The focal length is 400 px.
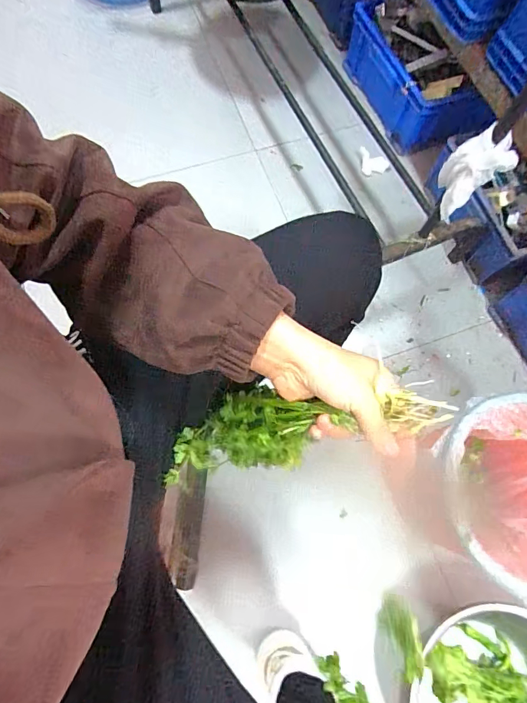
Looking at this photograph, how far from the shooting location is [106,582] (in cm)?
20.3

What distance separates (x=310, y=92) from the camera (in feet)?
3.40

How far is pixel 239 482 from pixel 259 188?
770mm

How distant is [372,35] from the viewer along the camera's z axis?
0.96m

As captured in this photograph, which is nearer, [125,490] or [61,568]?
[61,568]

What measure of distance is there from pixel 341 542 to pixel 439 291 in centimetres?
57.6

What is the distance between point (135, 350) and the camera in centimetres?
32.5

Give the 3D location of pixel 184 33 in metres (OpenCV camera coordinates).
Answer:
(-0.217, -0.869, 1.101)

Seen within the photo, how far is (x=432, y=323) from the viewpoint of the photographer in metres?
0.89

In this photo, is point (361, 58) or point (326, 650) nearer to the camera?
point (326, 650)

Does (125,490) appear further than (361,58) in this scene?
No

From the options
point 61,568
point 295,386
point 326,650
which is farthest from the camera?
point 326,650

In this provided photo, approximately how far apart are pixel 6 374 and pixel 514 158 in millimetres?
586

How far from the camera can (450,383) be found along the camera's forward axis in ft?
2.76

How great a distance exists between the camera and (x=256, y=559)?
0.73 metres

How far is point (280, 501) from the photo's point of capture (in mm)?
762

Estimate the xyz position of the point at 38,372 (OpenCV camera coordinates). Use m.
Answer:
(-0.105, 0.010, 0.188)

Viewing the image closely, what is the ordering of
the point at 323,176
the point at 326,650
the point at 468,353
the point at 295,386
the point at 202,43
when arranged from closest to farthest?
the point at 295,386 → the point at 326,650 → the point at 468,353 → the point at 323,176 → the point at 202,43

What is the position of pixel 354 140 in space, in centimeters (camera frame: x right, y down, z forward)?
(22.1, -51.3, 97.8)

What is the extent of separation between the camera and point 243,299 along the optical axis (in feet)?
0.92

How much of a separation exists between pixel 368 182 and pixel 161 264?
0.88 m

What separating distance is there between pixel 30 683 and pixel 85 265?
0.727 ft

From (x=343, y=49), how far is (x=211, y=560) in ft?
4.14
